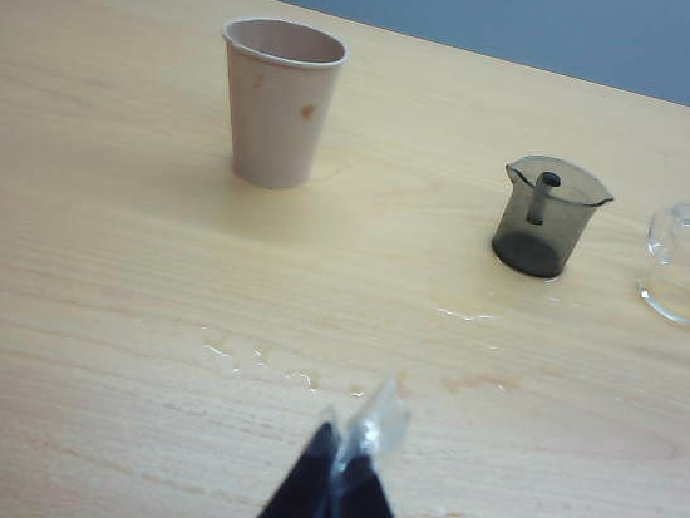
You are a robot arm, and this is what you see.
* **the off-white paper cup longest visible dimension (mm):** 110
* **the off-white paper cup width across (mm):** 60
